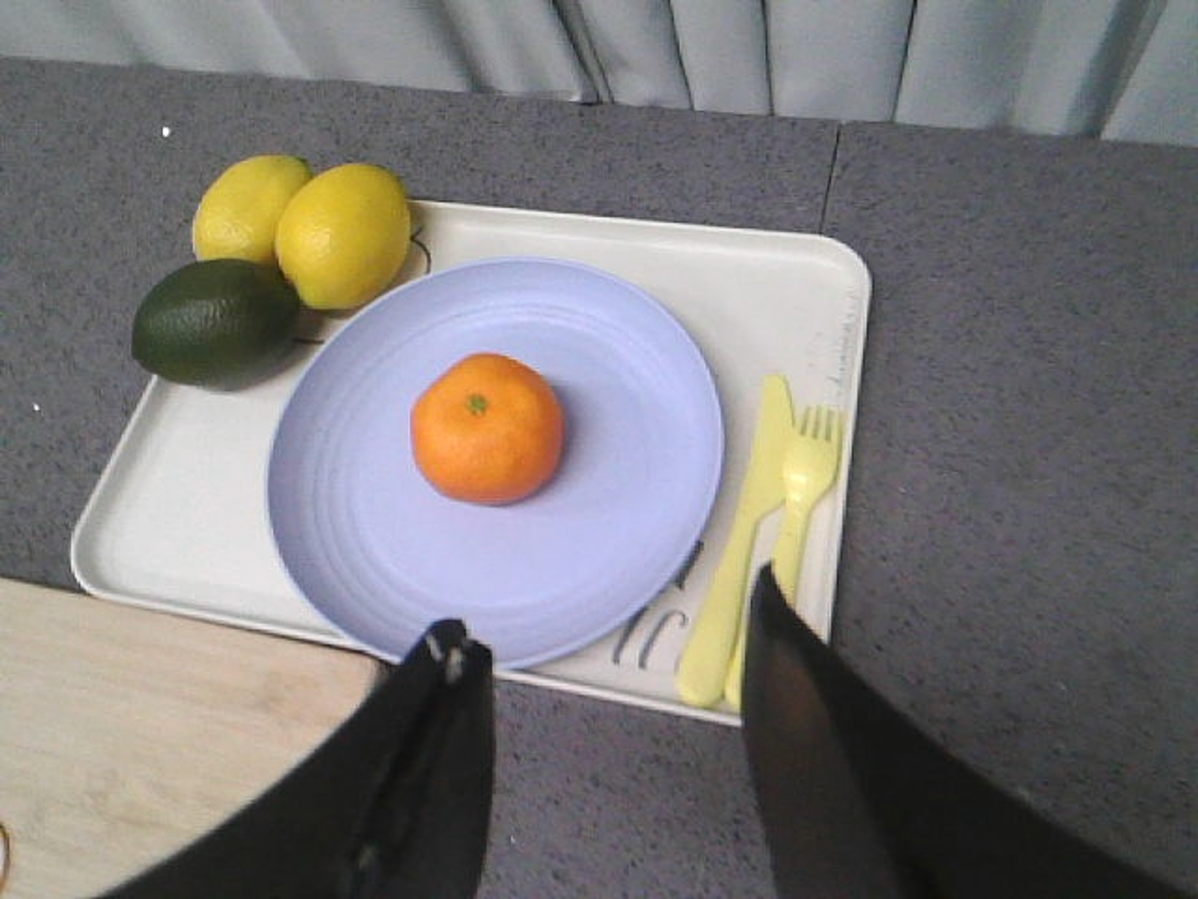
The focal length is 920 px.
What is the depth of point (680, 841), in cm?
38.2
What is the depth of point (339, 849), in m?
0.067
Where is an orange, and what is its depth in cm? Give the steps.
Position in the image: (489, 422)
Opposite edges: (432, 482), (546, 382)
Apparent size = sqrt((546 - 432)^2 + (482 - 382)^2) = 152 px
True size ≈ 7.0 cm
Distance from the camera = focal length * true size / apparent size = 920 * 7.0 / 152 = 42.4 cm
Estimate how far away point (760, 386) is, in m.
0.476
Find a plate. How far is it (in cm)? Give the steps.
Position in the image: (543, 572)
Opposite edges: (273, 443), (717, 477)
Apparent size = sqrt((717 - 273)^2 + (477 - 443)^2) = 445 px
True size ≈ 22.0 cm
Distance from the camera = focal length * true size / apparent size = 920 * 22.0 / 445 = 45.5 cm
